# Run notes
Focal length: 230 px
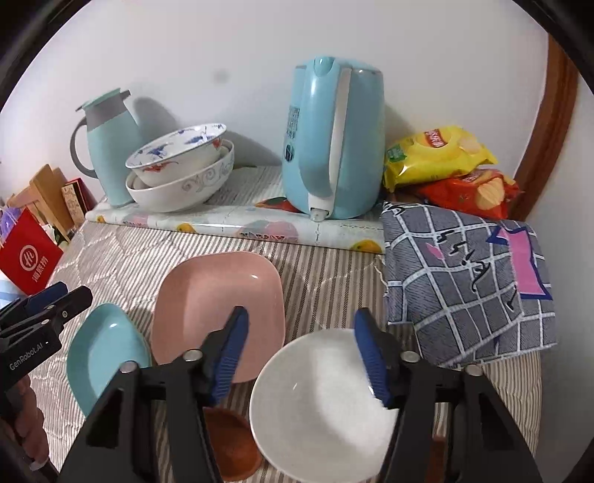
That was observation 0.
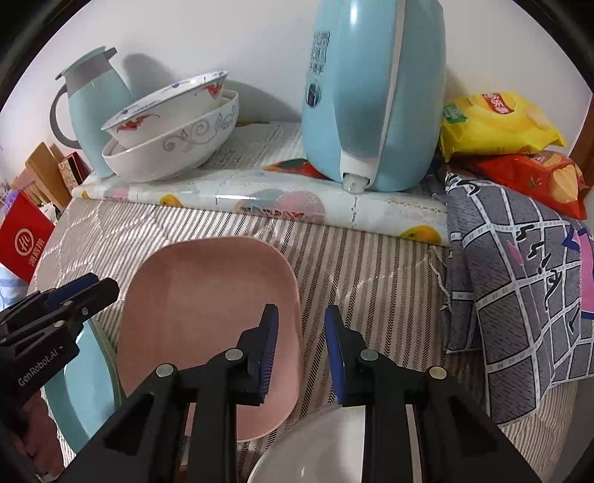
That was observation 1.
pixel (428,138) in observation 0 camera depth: 0.281 metres.
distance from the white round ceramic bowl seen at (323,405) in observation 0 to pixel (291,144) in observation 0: 0.284 metres.
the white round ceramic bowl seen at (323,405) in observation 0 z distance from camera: 0.166 metres.
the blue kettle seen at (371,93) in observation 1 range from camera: 0.089 metres.
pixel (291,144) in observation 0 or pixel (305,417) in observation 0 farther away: Pixel (291,144) in observation 0.
